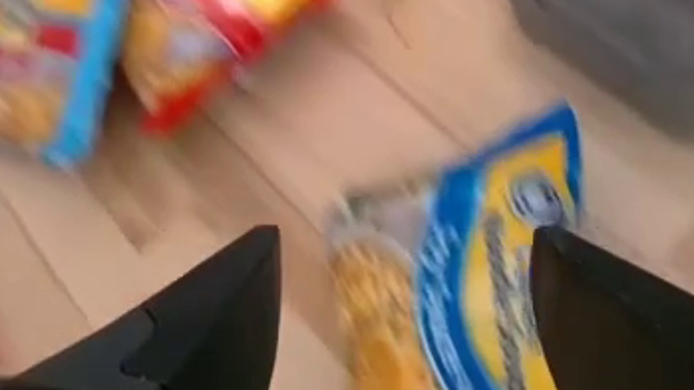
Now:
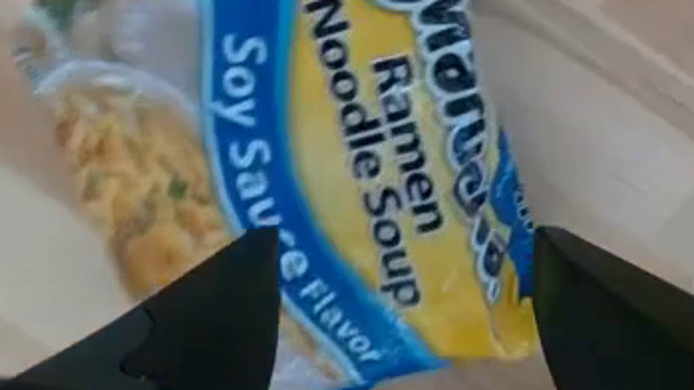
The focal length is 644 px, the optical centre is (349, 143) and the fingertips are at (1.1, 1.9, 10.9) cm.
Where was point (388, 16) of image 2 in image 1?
[525, 226]
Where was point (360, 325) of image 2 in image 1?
out of view
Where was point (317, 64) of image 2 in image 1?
[483, 245]
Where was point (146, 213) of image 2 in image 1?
[372, 316]
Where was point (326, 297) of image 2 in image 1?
[469, 389]
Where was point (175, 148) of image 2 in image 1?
[397, 281]
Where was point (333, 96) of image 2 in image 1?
[489, 265]
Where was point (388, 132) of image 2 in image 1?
[517, 288]
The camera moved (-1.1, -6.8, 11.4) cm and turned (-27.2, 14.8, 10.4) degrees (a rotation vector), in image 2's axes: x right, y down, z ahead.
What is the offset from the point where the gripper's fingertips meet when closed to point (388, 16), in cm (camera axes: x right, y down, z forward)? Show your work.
Same point in image 1: (525, 226)
Lens distortion: small
Without the rotation = (525, 226) rotated by (27.2, -14.8, -10.4) degrees = (341, -106)
Parallax in y = -106 - 16 = -122 px
Pixels from centre = -106 - 143 = -249 px
Depth = (focal length * move down - pixels from centre * move ahead) / parallax = (644 * (-6.8) - (-249) * 11.4) / (-122) = (-4379.2 - (-2838.6)) / (-122) = -1540.6 / (-122) = 12.6 cm
Right of the camera = (x - centre x) * depth / focal length = (388 - 349) * 12.6 / 644 = 0.8 cm
Down from the camera = (y - centre y) * depth / focal length = (16 - 143) * 12.6 / 644 = -2.5 cm
Offset = (right, down, depth) - fingertips = (0.8, -2.5, 12.6) - (1.1, 1.9, 10.9) = (-0.3, -4.4, 1.7) cm
Between the fingers? no
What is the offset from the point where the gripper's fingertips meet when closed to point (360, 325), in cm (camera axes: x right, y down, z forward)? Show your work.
Same point in image 1: out of view, so can't triangulate
Estimated depth: about 14.4 cm
Right of the camera = (x - centre x) * depth / focal length = (360 - 349) * 14.4 / 644 = 0.2 cm
Down from the camera = (y - centre y) * depth / focal length = (325 - 143) * 14.4 / 644 = 4.1 cm
Offset = (right, down, depth) - fingertips = (0.2, 4.1, 14.4) - (1.1, 1.9, 10.9) = (-0.9, 2.2, 3.5) cm
Between the fingers? no
